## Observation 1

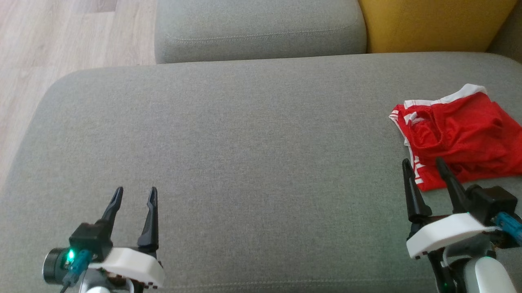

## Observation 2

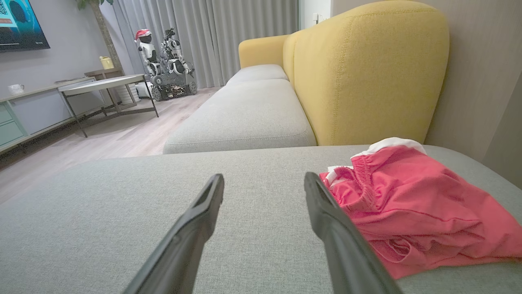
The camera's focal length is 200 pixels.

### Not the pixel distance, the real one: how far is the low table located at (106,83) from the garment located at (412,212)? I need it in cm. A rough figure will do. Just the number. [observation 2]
245

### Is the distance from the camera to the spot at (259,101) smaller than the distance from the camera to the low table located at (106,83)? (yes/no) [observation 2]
Yes.

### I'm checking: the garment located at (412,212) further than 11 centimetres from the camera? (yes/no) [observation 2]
Yes.

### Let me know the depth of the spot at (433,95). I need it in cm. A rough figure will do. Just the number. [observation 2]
52

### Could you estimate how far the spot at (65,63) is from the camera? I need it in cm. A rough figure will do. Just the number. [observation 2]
229

